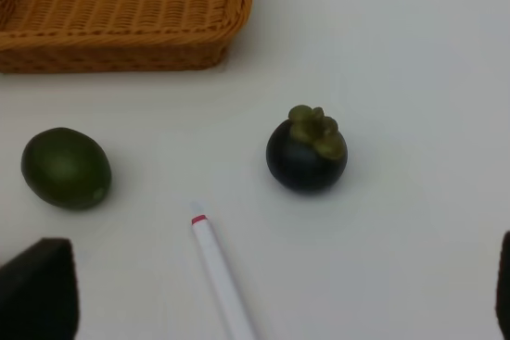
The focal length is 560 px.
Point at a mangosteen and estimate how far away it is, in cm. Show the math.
Position in the image: (306, 147)
Edge pixels: (283, 184), (334, 119)
Size in pixels = sqrt((334 - 283)^2 + (184 - 119)^2) = 83 px
True size ≈ 6.2 cm
Depth = focal length * true size / size in pixels = 560 * 6.2 / 83 = 41.8 cm
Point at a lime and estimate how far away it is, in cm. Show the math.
Position in the image: (65, 166)
Edge pixels: (54, 205), (78, 133)
Size in pixels = sqrt((78 - 54)^2 + (205 - 133)^2) = 76 px
True size ≈ 5.6 cm
Depth = focal length * true size / size in pixels = 560 * 5.6 / 76 = 41.3 cm
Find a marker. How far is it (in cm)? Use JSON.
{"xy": [230, 303], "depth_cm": 36.8}
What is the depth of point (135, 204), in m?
0.442
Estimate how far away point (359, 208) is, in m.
0.426
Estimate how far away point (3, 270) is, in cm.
10.0
